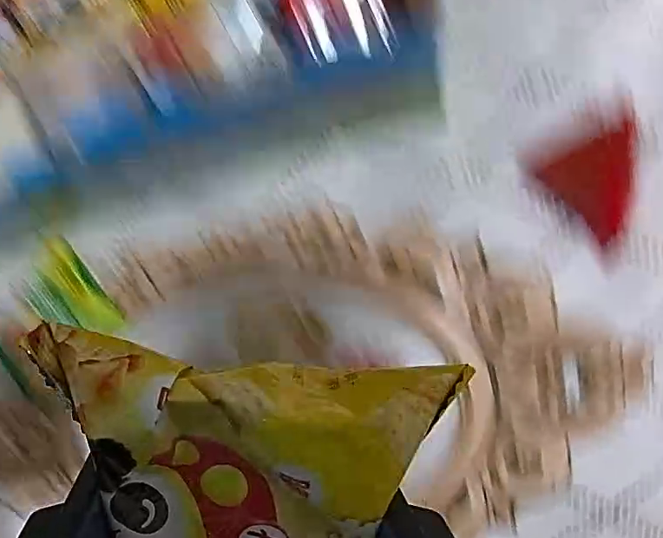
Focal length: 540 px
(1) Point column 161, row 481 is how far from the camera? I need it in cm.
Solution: 8.9
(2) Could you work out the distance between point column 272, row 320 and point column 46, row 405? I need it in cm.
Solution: 16.0
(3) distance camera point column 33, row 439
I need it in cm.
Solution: 28.7
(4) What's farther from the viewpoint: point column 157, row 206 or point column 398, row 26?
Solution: point column 157, row 206
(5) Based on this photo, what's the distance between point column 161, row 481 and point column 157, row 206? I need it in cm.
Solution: 23.1
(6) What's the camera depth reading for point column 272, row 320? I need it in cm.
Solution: 27.5
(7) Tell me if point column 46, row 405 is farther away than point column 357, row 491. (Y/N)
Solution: Y.
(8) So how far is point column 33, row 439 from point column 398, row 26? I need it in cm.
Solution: 31.9
